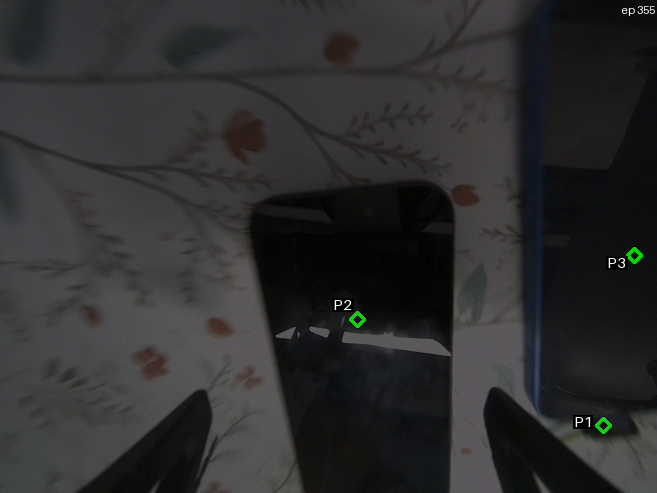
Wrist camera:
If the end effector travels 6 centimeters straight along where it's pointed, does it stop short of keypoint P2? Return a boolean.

False

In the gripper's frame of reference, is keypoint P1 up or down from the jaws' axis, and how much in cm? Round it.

3 centimeters down

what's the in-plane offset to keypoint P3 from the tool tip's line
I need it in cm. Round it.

10 centimeters to the right, then 4 centimeters up

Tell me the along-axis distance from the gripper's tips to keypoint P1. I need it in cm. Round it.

~1 centimeter

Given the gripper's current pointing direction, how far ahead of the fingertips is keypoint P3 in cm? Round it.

~2 centimeters

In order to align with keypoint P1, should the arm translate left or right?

Right

